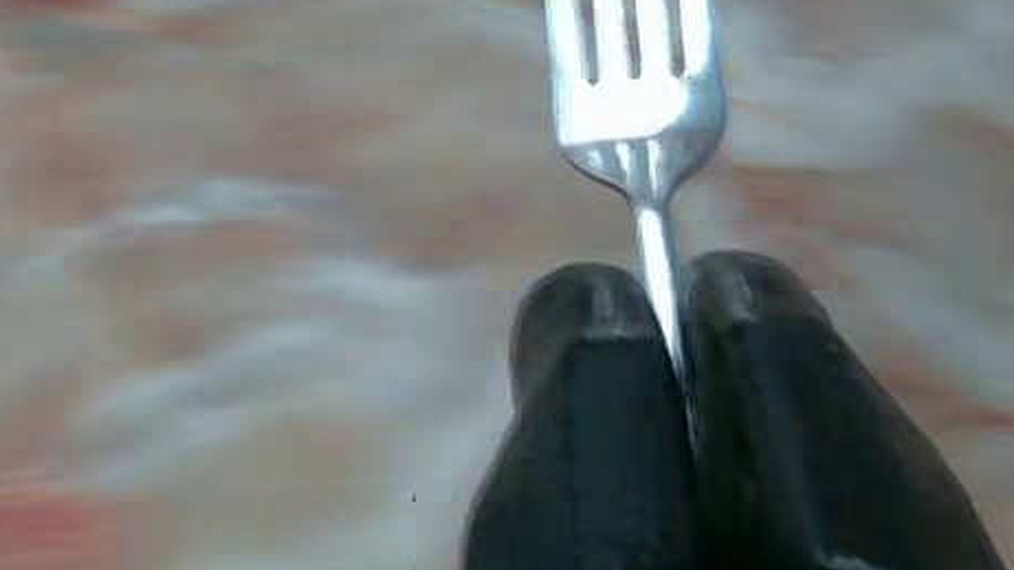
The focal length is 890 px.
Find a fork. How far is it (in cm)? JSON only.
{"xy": [641, 126], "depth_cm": 11.4}
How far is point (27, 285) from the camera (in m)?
0.220
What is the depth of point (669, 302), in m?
0.102
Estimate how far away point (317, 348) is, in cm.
19.3
